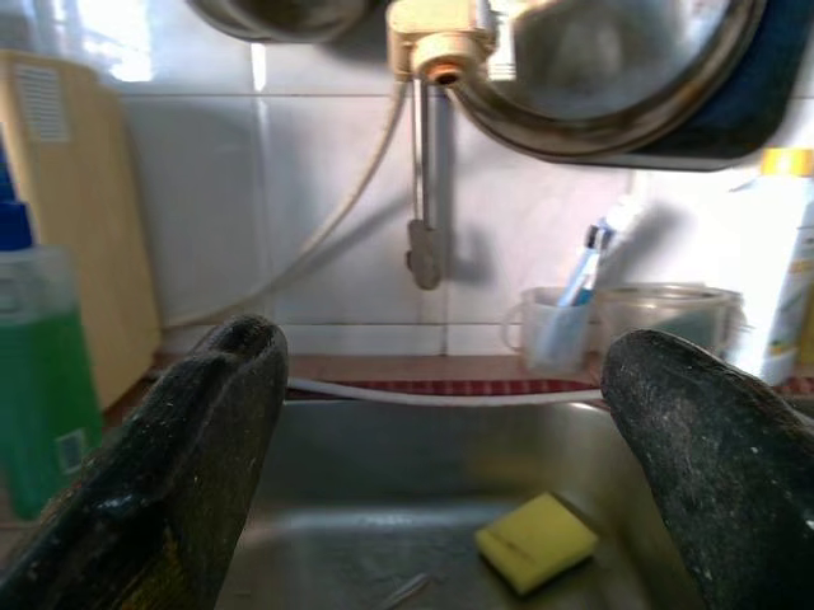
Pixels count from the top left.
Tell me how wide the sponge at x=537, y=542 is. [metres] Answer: 0.070 metres
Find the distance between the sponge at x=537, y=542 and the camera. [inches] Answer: 19.1 inches
